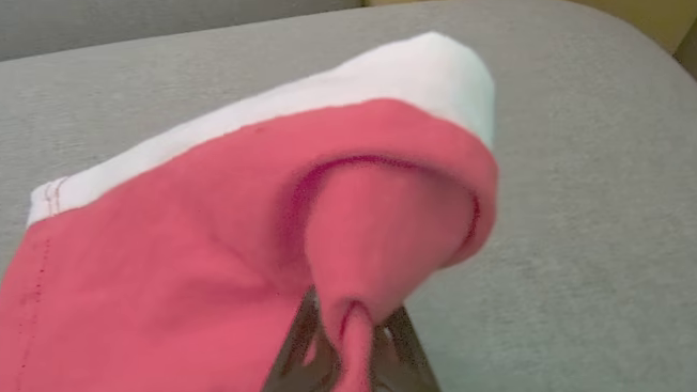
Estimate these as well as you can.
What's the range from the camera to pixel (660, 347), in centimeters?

19.4cm.

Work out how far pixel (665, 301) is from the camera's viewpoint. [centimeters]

20.7cm.

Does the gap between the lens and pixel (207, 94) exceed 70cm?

No.

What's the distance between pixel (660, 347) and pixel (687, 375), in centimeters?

1.3cm.

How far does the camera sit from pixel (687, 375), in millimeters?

188mm.

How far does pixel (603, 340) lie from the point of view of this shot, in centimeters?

19.5cm.

